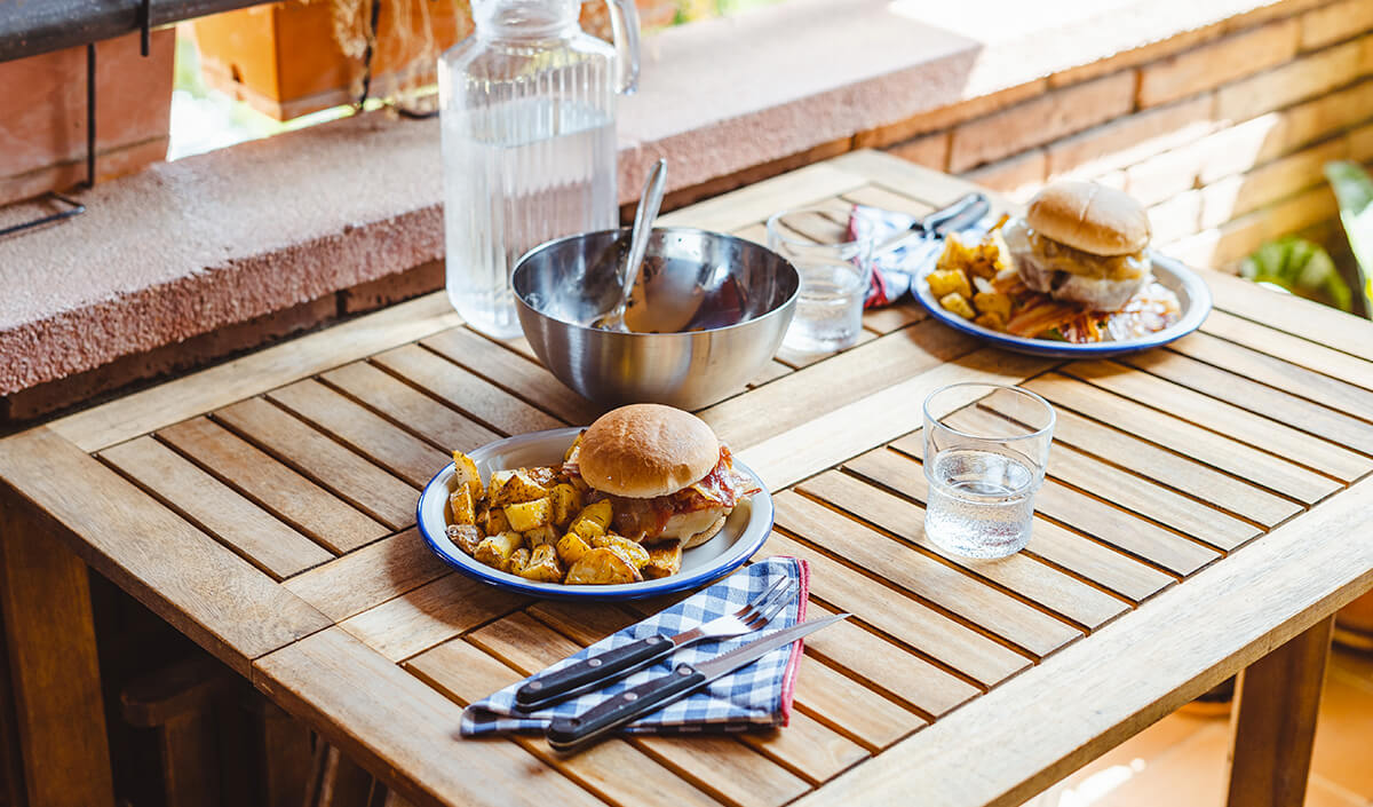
### What does the burger located at [659, 474] measure across?
(A) 0.12 m
(B) 0.03 m
(C) 0.06 m
(A)

### How far does the camera sit from the white enamel plate located at [549, 453]?
(A) 1.15 m
(B) 2.55 m
(C) 1.71 m
(C)

### real length of the dinner fork located at [647, 653]?
(A) 0.66 m
(B) 0.19 m
(C) 0.35 m
(B)

### From end to end, how long is the checkered cloth napkin located at [703, 705]?
(A) 0.23 m
(B) 0.15 m
(A)

### What's the end-to-end length of the white enamel plate located at [549, 453]?
(A) 0.11 m
(B) 0.24 m
(C) 0.49 m
(B)

### Please report the distance between the lens and the dinner fork located at [647, 653].
(A) 0.95 m
(B) 1.49 m
(B)

### Let me know the length of the table knife located at [671, 688].
(A) 0.13 m
(B) 0.31 m
(C) 0.20 m
(C)

